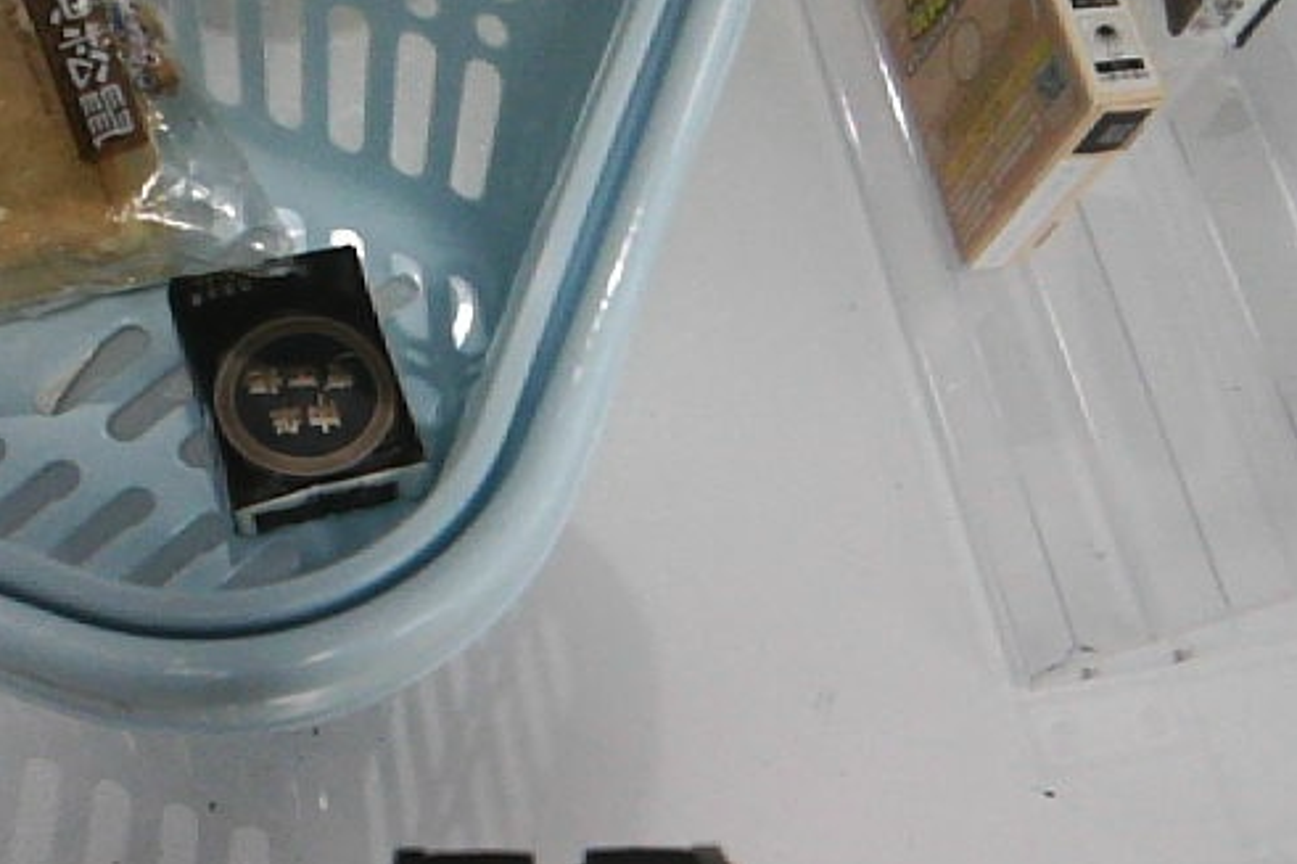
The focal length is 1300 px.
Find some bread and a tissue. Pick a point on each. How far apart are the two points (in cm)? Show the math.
Bread: at (3, 141), depth ~ 35.0 cm
Tissue: at (299, 389), depth ~ 36.2 cm
Difference in the image plane ~ 9.9 cm
Depth difference = 36.2 - 35.0 = 1.2 cm
Total distance = sqrt(difference in the image plane**2 + depth difference**2) = sqrt(9.9**2 + 1.2**2) = 10.0 cm
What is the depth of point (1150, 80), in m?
0.369
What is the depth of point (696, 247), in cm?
43.5
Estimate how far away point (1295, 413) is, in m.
0.447
